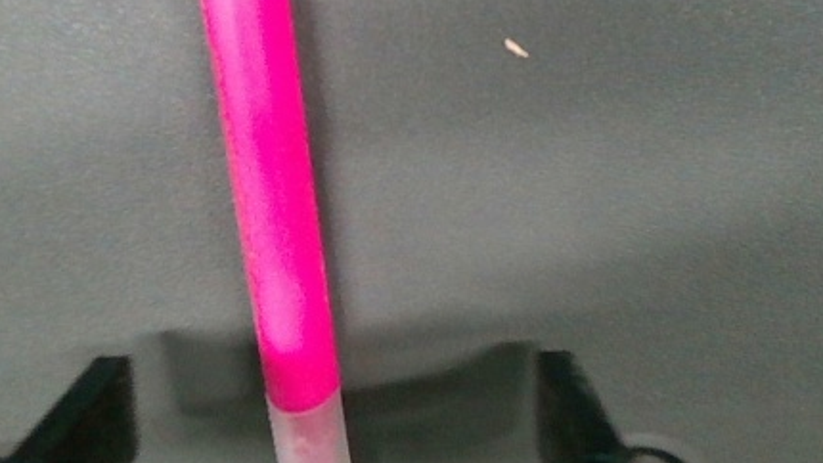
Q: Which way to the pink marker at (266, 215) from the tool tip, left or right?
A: left
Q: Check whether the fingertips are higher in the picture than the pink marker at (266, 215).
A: no
